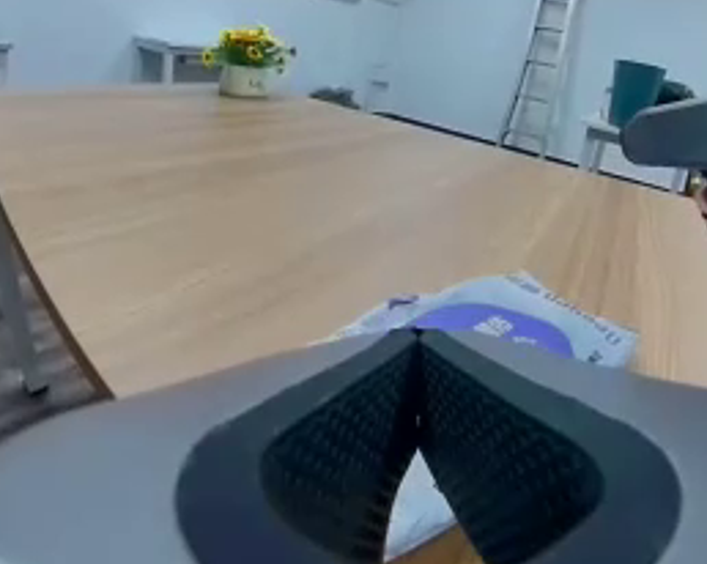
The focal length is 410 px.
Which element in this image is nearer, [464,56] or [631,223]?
[631,223]

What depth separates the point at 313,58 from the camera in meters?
3.566

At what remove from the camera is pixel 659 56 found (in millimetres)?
2665

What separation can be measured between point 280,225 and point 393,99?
4506 mm

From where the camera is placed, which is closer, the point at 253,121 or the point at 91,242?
the point at 91,242

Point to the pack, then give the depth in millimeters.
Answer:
(502,324), 224 millimeters

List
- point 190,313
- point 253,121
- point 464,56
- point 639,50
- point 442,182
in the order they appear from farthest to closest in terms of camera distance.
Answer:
1. point 464,56
2. point 639,50
3. point 253,121
4. point 442,182
5. point 190,313

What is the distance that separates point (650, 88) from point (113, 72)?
10.426 feet

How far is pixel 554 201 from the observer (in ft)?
1.721

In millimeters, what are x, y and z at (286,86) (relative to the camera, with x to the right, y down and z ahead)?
(-671, -1763, 3522)

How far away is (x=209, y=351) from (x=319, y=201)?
248 mm

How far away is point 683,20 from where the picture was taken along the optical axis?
2.398 meters

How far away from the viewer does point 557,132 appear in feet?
11.403

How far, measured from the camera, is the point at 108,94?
760 millimetres

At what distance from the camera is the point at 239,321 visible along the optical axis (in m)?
0.265

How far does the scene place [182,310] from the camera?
10.35 inches

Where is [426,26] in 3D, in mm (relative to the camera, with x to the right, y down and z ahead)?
(753, -2744, 3818)

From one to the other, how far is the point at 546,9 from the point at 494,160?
3.619 metres
